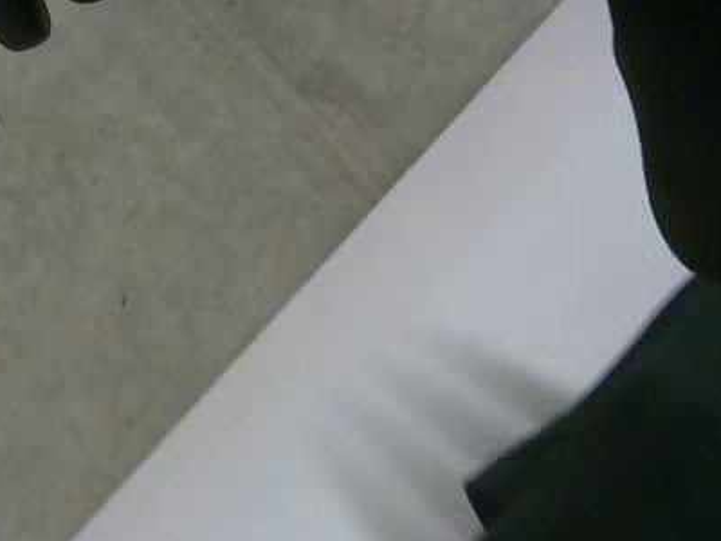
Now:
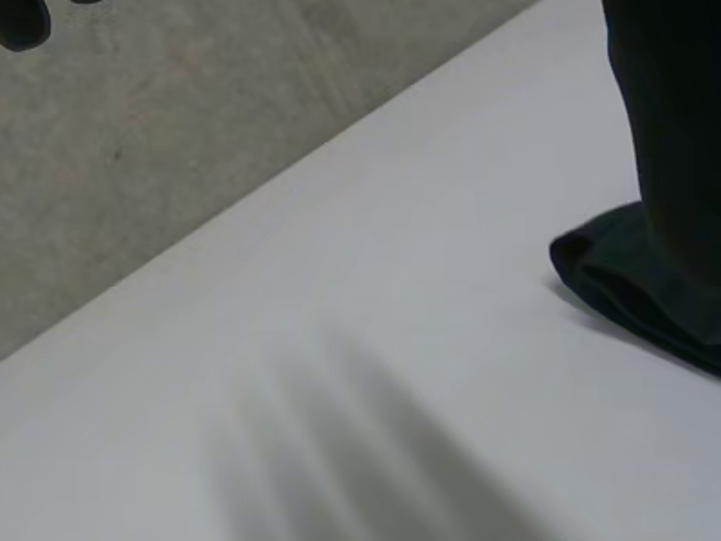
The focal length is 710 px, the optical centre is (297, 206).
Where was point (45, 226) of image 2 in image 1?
[59, 402]
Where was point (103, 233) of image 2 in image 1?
[128, 393]
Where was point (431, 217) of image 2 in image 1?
[519, 304]
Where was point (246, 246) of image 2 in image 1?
[295, 377]
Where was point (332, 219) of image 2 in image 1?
[392, 325]
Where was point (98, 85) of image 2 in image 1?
[83, 226]
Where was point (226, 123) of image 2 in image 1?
[239, 232]
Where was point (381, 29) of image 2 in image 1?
[388, 82]
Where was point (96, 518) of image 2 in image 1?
out of view
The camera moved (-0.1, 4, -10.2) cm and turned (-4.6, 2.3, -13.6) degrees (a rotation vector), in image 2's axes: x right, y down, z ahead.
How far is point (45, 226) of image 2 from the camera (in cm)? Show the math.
Same point in image 1: (59, 402)
Lens distortion: small
With the camera's turn undone = (59, 402) rotated by (4.6, -2.3, 13.6) degrees = (-2, 281)
Disparity in y = 281 - 226 = 55 px
Pixels from centre = 281 - 206 = 75 px
Depth = (focal length · move down - pixels from centre · move ahead) / disparity = (710 · 4 - 75 · (-10.2)) / 55 = (2840 - (-765)) / 55 = 3605 / 55 = 65.5 cm
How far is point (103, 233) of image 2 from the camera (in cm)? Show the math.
Same point in image 1: (128, 393)
Lens distortion: small
With the camera's turn undone = (128, 393) rotated by (4.6, -2.3, 13.6) degrees = (68, 288)
Disparity in y = 288 - 233 = 55 px
Pixels from centre = 288 - 206 = 82 px
Depth = (focal length · move down - pixels from centre · move ahead) / disparity = (710 · 4 - 82 · (-10.2)) / 55 = (2840 - (-836.4)) / 55 = 3676.4 / 55 = 66.8 cm
